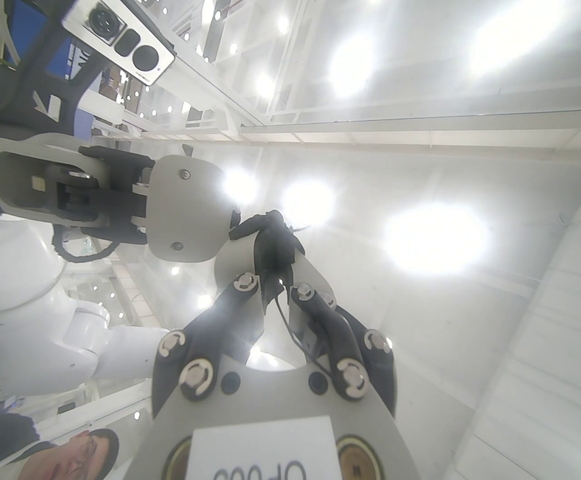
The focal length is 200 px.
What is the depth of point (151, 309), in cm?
623.8
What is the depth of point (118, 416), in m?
4.360
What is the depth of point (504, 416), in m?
3.656
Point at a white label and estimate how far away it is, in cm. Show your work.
Location: (299, 449)
Edges: (191, 448), (336, 448)
Span in pixels = 336 - 191 = 145 px
Physical span ≈ 3.6 cm
Depth = focal length · physical span / span in pixels = 200 · 3.6 / 145 = 5.0 cm
